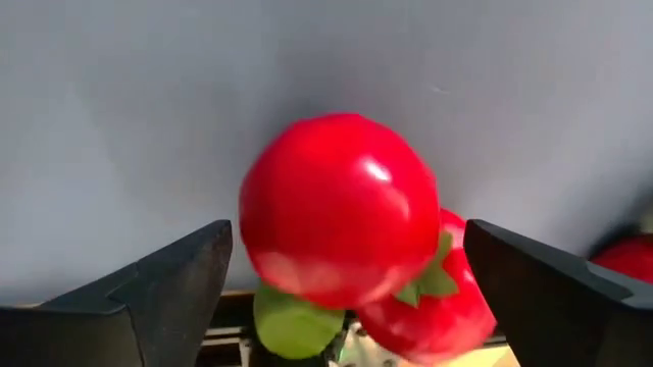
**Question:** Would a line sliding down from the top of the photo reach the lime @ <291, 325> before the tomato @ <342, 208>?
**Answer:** No.

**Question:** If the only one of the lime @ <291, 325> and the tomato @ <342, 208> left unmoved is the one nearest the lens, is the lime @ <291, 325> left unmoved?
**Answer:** No.

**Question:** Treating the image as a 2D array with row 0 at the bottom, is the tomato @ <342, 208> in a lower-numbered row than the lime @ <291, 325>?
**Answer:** No.

